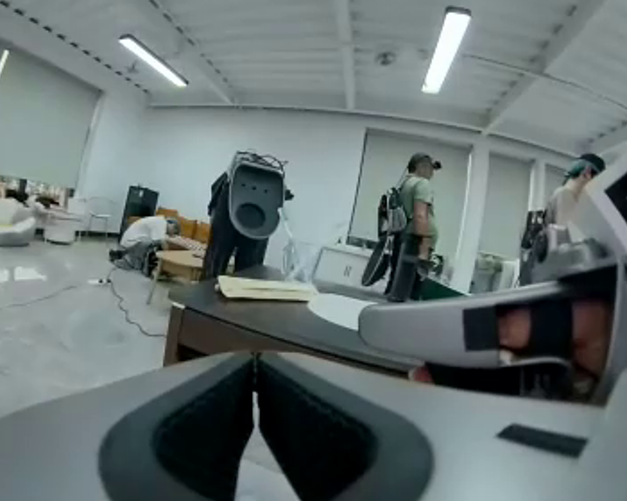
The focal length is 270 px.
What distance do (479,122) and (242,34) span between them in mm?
3294

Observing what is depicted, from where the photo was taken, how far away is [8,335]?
0.896m

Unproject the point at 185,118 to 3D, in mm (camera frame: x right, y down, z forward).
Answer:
(-2167, -2320, 4012)

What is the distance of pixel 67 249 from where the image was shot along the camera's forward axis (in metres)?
2.526

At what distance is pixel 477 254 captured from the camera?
148.61 inches

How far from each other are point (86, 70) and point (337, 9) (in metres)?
3.822

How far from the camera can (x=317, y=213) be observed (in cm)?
391.4

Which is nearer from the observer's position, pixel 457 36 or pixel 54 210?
pixel 457 36

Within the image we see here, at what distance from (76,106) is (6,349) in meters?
3.987

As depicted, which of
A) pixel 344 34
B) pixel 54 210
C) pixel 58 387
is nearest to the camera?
pixel 58 387

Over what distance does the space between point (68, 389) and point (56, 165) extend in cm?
388.8

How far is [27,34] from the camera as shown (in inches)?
60.70

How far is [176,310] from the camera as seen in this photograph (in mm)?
338

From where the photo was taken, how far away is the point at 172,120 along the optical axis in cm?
402.9

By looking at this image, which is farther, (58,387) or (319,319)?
(58,387)

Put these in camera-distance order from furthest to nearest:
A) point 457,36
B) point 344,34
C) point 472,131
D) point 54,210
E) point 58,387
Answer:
1. point 472,131
2. point 54,210
3. point 344,34
4. point 457,36
5. point 58,387

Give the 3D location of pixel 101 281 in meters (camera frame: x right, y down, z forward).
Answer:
(-1.994, 0.353, 2.079)

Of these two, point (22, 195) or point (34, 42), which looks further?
point (22, 195)

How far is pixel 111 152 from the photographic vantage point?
362.2cm

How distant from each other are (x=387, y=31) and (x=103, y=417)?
306.6 cm

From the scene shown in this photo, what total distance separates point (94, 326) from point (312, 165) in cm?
339.2

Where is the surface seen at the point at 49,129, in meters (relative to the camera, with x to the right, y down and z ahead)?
(-3.746, -1.733, 2.480)

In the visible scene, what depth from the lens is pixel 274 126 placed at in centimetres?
389.7
